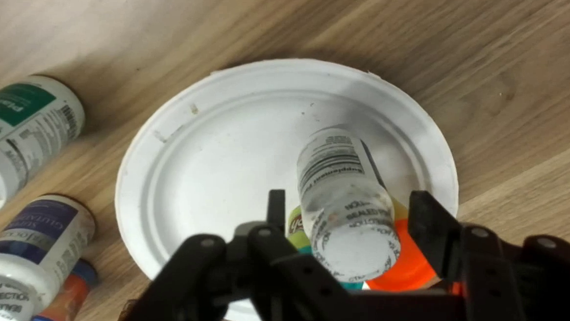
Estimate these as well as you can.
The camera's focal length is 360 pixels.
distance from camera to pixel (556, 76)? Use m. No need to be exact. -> It's 0.21 metres away.
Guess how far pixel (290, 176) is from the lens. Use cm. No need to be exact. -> The camera is 24 centimetres from pixel (290, 176).
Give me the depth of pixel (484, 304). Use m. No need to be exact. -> 0.08 metres from the camera.
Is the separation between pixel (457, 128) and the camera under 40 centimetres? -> yes
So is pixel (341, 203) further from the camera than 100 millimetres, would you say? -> yes
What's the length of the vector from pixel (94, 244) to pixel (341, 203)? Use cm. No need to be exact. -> It comes to 20 centimetres.
